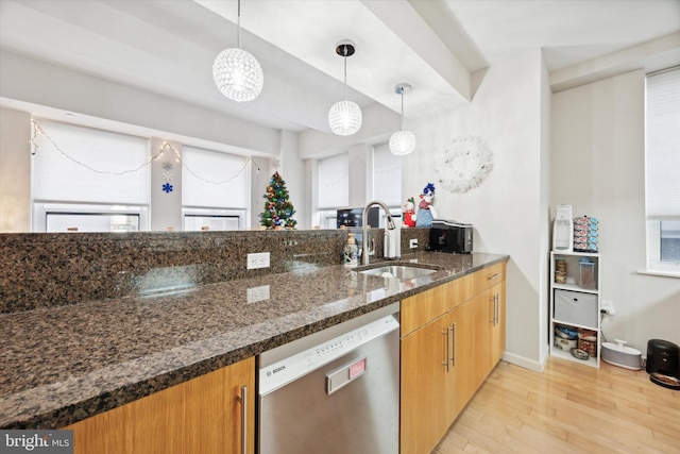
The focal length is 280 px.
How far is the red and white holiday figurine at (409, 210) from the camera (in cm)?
277.5
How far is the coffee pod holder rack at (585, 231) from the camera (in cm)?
235.4
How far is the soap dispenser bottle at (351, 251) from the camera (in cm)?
173.4
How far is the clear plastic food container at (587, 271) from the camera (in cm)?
227.1
